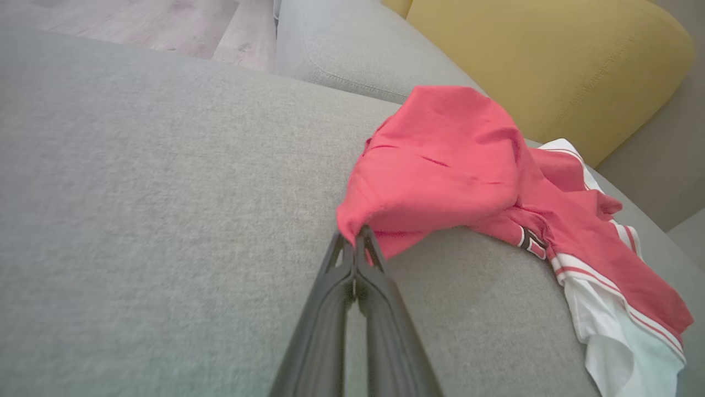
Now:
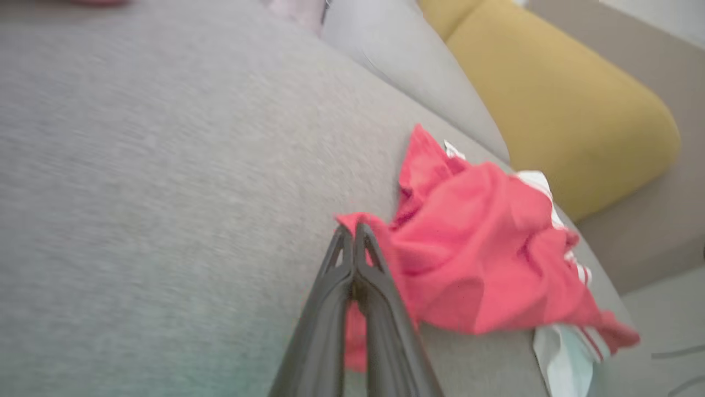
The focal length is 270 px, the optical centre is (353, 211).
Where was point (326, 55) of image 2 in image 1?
[249, 88]
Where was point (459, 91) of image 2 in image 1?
[430, 67]
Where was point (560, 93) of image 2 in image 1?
[543, 33]
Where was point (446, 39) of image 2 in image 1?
[406, 15]
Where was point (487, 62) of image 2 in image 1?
[455, 24]
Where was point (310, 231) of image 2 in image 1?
[225, 365]
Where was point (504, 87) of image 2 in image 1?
[481, 46]
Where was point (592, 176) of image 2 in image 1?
[605, 113]
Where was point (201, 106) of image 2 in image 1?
[54, 233]
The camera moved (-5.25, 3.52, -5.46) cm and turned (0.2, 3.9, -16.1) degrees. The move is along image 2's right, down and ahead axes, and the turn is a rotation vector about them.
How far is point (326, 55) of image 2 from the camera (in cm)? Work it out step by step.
Same point in image 1: (249, 88)
Lens distortion: small
Without the rotation = (249, 88) rotated by (-0.2, -3.9, 16.1) degrees = (267, 59)
Parallax in x = 267 - 326 = -59 px
Pixels from centre = 267 - 353 = -86 px
Depth = (focal length * move right - pixels from centre * move ahead) / parallax = (270 * (-5.25) - (-86) * (-5.46)) / (-59) = (-1417.5 - 469.56) / (-59) = -1887.06 / (-59) = 32.0 cm
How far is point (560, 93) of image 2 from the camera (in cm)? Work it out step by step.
Same point in image 1: (543, 33)
Lens distortion: too large to triangulate
Depth by eye ~ 78.3 cm
